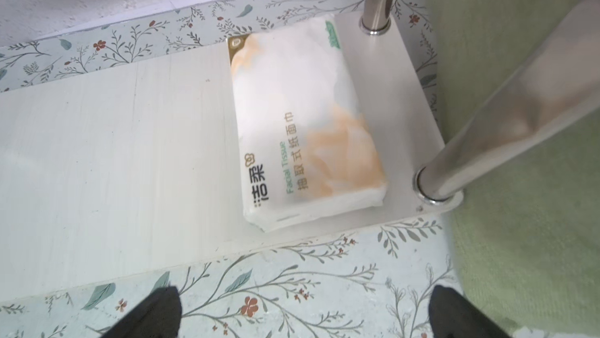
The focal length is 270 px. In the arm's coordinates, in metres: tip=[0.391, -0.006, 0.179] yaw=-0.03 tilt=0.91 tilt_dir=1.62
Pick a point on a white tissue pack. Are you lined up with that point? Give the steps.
White tissue pack: pixel (311, 169)
Spot straight below the gripper: (325, 295)
Offset right in the picture ≈ -0.001 m
Offset up in the picture ≈ 0.064 m
Picture right, in the arm's axes = (cos(yaw), sin(yaw)) = (cos(-0.03), sin(-0.03)) = (1.000, -0.030)
Picture up, in the arm's axes = (-sin(yaw), cos(yaw)) = (0.030, 1.000)
Move = offset right × picture right + offset up × picture up = -0.001 × (1.000, -0.030) + 0.064 × (0.030, 1.000) = (0.001, 0.064) m
Goal = tip + move = (0.391, -0.006) + (0.001, 0.064) = (0.392, 0.058) m
Distance to move = √(0.001² + 0.064²) = 0.064 m
Lined up (within 0.02 m)? 0.064 ≥ 0.02, so no
